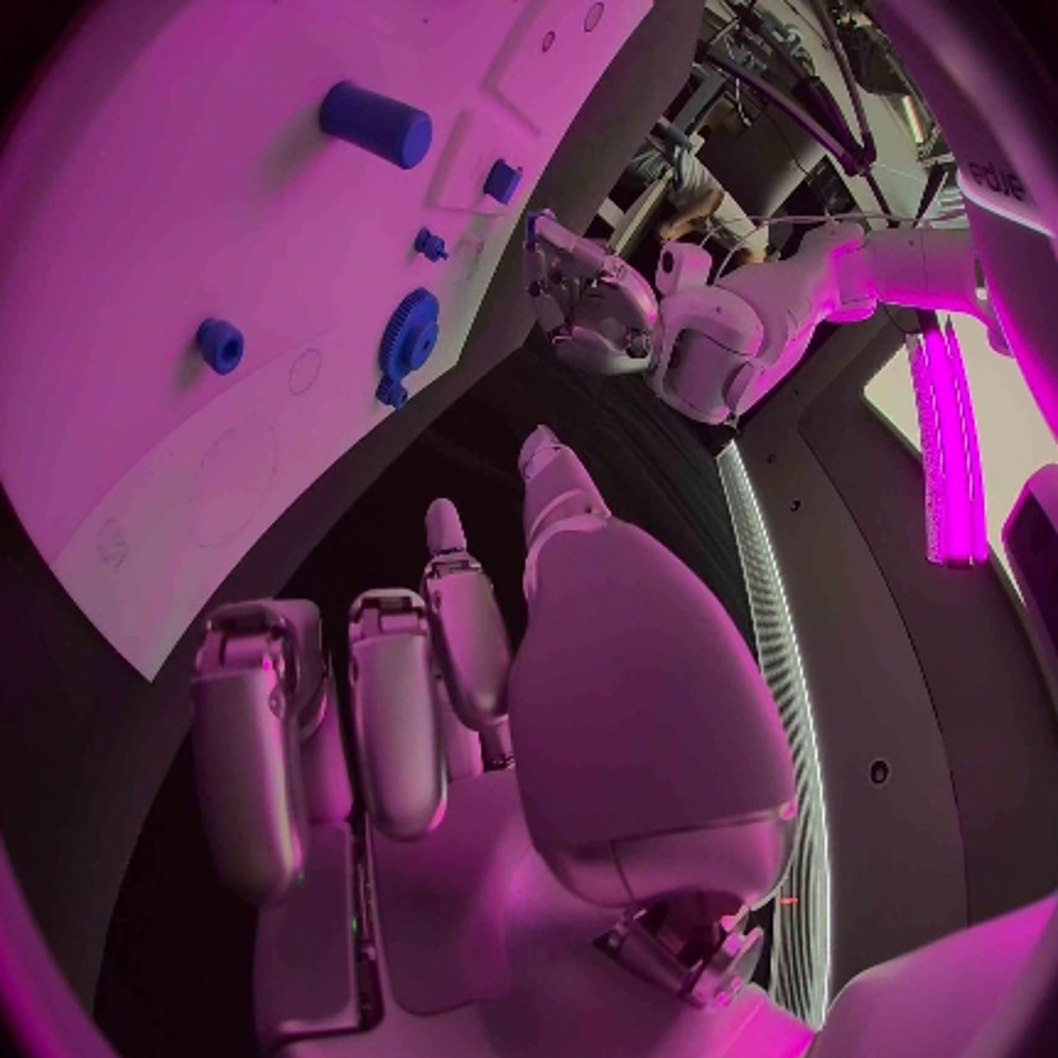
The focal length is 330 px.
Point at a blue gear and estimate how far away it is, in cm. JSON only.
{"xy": [408, 339], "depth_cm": 20.1}
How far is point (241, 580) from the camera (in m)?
0.176
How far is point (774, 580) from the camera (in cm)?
147.2
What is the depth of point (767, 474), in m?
1.837
